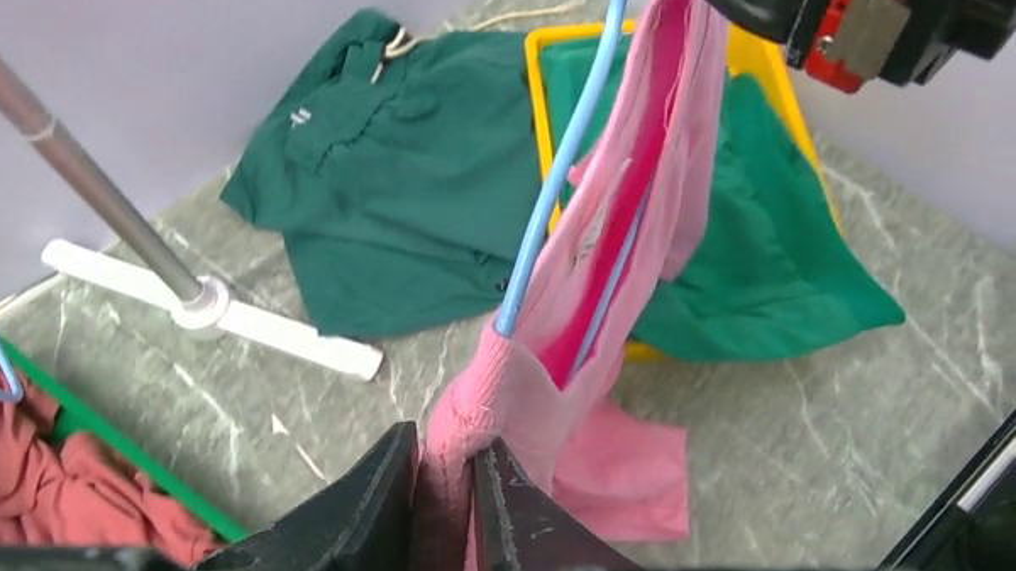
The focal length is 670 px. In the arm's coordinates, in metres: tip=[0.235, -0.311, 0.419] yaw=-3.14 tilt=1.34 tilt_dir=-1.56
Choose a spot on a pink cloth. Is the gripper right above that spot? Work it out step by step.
Pink cloth: pixel (612, 466)
Where the gripper would land: (445, 440)
Gap right in the picture ≈ 0.097 m
Gap up in the picture ≈ 0.108 m (measured parallel to the ground, though from here the point appears below the landing spot)
Picture right, in the arm's axes = (cos(yaw), sin(yaw)) = (cos(-3.14), sin(-3.14)) = (-1.000, -0.002)
Picture up, in the arm's axes = (-sin(yaw), cos(yaw)) = (0.002, -1.000)
Move = gap right × picture right + gap up × picture up = 0.097 × (-1.000, -0.002) + 0.108 × (0.002, -1.000) = (-0.097, -0.108) m
Target = tip + move = (0.235, -0.311) + (-0.097, -0.108) = (0.138, -0.419) m
Length of the move = √((-0.097)² + (-0.108)²) = 0.145 m
Lined up (within 0.02 m)? 0.145 ≥ 0.02, so no
